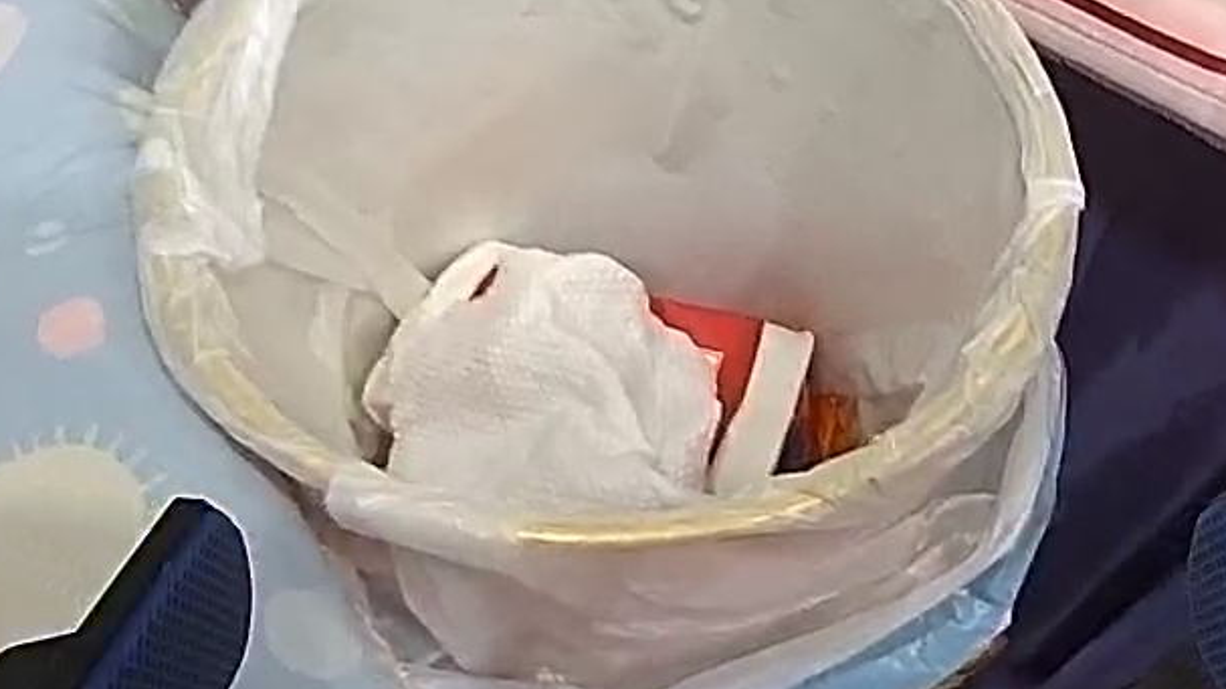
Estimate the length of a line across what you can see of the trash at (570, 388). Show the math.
Physical size ≈ 12.0 cm
Opposite edges: (375, 365), (718, 407)
Size in the image = √((718 - 375)² + (407 - 365)²) = 346 px
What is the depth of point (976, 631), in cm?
32.0
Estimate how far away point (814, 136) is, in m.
0.444
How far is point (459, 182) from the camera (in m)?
0.464
